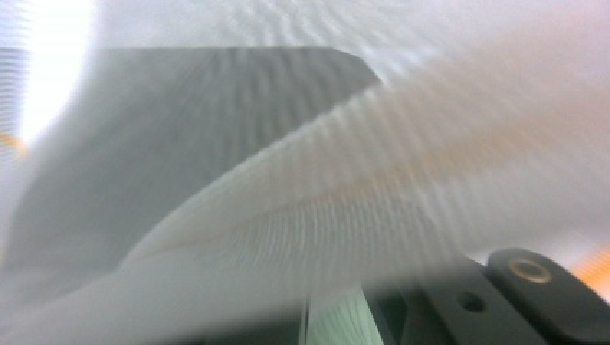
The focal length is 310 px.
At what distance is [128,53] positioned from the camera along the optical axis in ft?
0.547

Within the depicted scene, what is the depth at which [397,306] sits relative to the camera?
0.068 m

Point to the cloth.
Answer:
[360, 178]

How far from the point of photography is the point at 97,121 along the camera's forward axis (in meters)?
0.160

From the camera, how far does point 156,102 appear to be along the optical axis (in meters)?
0.161

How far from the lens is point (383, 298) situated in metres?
0.074

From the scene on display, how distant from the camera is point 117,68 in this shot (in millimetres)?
165

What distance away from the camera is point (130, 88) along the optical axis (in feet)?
0.536
